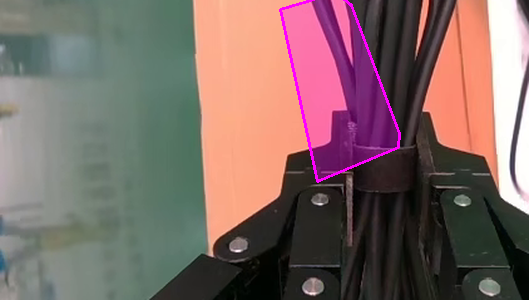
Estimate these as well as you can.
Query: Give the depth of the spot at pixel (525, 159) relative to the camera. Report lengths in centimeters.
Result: Around 27.4 centimeters
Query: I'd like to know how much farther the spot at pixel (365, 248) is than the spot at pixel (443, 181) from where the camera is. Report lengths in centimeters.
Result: Around 2.2 centimeters
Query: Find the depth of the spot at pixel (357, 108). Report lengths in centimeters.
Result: Around 14.7 centimeters
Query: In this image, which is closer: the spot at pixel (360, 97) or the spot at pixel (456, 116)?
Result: The spot at pixel (360, 97)
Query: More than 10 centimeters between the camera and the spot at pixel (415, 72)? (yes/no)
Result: Yes
